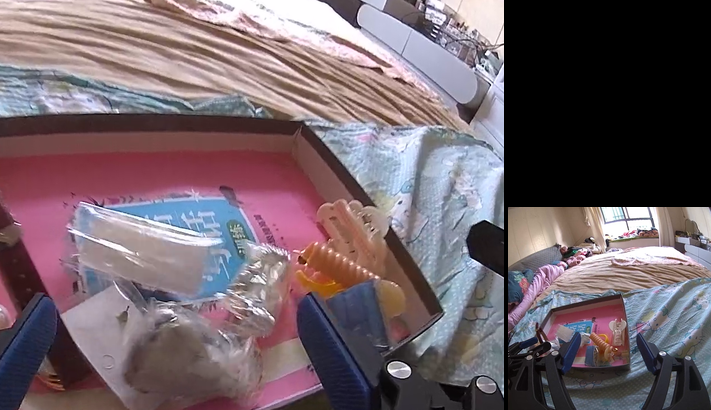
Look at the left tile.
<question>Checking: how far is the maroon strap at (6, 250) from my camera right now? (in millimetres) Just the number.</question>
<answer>111</answer>
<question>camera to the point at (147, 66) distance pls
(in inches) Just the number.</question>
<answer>17.0</answer>
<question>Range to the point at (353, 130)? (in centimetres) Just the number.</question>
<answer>44.6</answer>
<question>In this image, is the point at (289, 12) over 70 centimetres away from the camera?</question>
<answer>Yes.</answer>
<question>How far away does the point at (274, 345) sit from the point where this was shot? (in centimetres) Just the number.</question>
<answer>19.6</answer>
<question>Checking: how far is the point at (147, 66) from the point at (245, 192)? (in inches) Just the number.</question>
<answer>10.4</answer>
